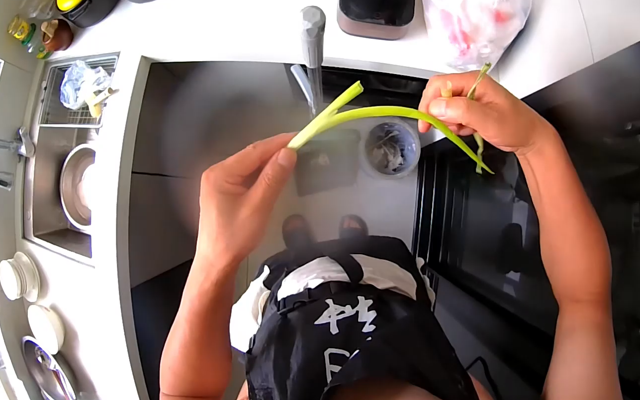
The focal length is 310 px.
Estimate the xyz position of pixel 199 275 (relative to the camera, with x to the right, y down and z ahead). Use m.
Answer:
(-0.112, 0.071, 0.263)

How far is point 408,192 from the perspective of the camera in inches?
56.53

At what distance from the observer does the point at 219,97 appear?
40.49 inches

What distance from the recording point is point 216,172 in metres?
0.24

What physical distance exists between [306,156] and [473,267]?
39.78 inches

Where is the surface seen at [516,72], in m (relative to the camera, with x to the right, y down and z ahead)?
(0.472, -0.301, 0.581)

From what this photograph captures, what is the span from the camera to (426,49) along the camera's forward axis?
0.66 metres

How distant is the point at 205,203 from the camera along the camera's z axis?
0.25m

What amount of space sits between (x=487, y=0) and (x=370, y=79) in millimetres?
643

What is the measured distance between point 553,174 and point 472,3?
1.665 feet

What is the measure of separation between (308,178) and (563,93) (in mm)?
1069

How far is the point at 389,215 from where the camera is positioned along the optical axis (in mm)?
1430

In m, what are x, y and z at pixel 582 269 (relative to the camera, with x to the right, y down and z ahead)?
(0.288, 0.087, 0.243)

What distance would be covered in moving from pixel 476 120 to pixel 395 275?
327mm

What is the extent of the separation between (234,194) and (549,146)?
0.967ft

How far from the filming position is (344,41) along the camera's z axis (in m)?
0.72

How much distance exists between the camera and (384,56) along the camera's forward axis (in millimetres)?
702

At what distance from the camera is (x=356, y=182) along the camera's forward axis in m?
1.34
